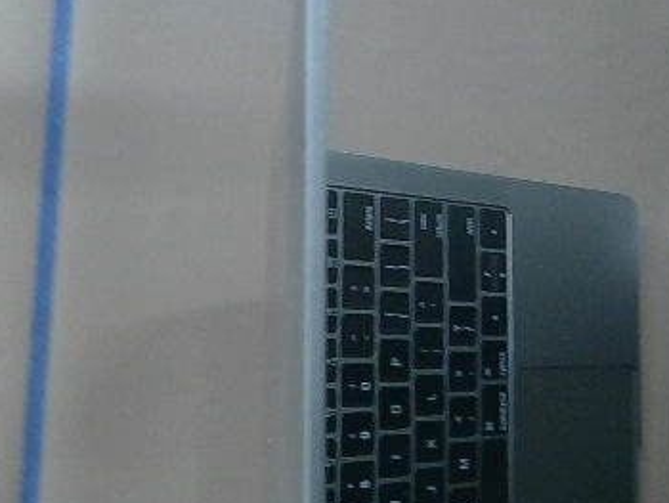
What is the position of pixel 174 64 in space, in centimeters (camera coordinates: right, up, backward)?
(-8.2, 9.6, -45.6)

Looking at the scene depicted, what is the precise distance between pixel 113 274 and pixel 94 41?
0.396 ft

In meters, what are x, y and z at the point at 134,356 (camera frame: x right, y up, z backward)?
(-0.099, -0.052, -0.431)

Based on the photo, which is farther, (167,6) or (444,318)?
(167,6)

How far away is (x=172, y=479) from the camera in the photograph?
1.392 ft

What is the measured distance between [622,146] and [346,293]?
17.9cm

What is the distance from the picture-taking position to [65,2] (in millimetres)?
453

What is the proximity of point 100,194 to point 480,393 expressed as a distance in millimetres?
208

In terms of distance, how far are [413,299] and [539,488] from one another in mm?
107

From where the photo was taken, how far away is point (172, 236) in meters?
0.442

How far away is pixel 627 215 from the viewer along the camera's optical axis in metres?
0.474

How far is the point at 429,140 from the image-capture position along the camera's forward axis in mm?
466

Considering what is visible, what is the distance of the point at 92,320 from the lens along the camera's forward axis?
1.412 ft

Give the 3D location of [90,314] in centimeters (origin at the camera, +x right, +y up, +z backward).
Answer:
(-12.1, -3.1, -43.1)

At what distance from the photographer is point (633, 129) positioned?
483 millimetres

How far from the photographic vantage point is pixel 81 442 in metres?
0.421

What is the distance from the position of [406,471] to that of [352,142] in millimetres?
168

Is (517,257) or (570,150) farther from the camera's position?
(570,150)

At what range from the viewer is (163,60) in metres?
0.455

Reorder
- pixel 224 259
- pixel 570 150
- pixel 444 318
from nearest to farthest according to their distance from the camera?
pixel 444 318, pixel 224 259, pixel 570 150

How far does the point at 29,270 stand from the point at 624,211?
302 millimetres

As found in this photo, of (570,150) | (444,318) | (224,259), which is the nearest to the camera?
(444,318)

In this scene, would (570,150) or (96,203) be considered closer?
(96,203)
